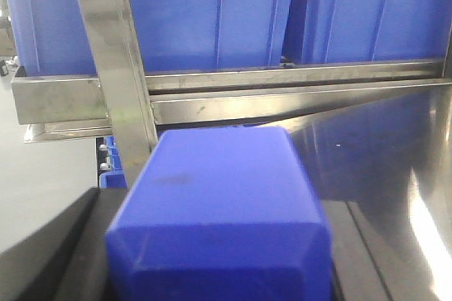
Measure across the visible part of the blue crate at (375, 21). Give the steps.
True size ≈ 28.8 cm
Edges: (289, 20), (451, 22)
Apparent size = √((451 - 289)² + (22 - 20)²) = 162 px
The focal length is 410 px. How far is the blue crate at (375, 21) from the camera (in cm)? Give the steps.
Depth = focal length · true size / apparent size = 410 · 28.8 / 162 = 72.9 cm
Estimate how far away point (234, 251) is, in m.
0.071
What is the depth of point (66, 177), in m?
1.913
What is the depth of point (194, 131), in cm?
13.5
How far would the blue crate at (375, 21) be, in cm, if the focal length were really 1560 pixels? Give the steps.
Depth = focal length · true size / apparent size = 1560 · 28.8 / 162 = 277.3 cm
